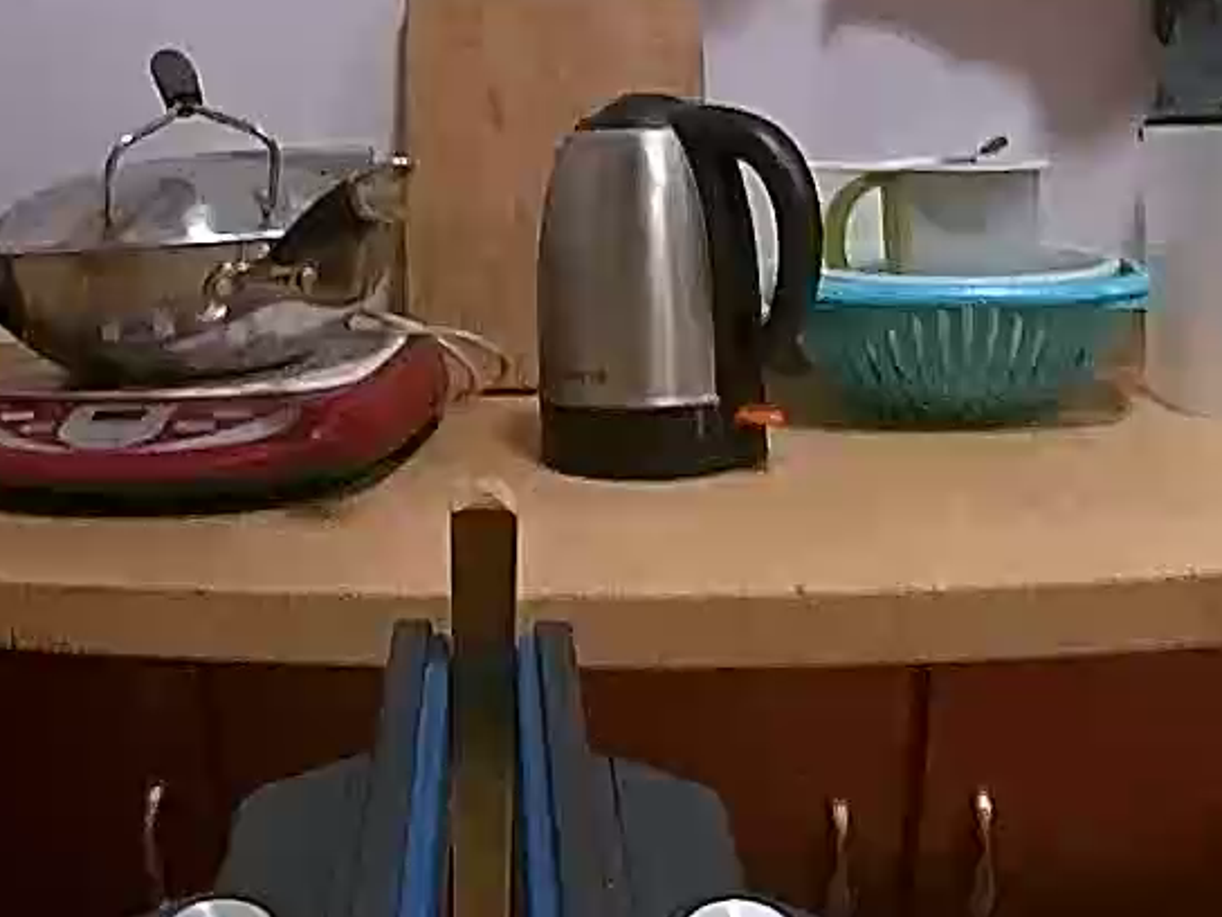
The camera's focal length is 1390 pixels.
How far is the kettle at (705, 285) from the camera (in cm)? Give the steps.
True size ≈ 17.9 cm
Edge pixels: (537, 285), (814, 285)
Apparent size = 814 - 537 = 277 px
Depth = focal length * true size / apparent size = 1390 * 17.9 / 277 = 89.8 cm
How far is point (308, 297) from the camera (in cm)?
92.4
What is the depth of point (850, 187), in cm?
98.7
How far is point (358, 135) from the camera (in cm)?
123.3
